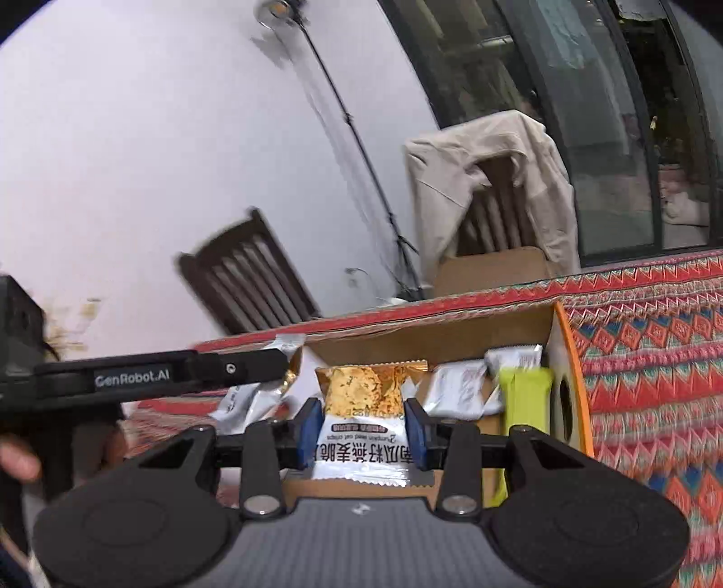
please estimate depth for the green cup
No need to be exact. I don't see any green cup in this image.
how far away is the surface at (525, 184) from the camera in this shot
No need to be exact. ~35 in
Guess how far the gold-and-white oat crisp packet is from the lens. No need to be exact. ~5 in
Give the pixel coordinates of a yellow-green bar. (524, 398)
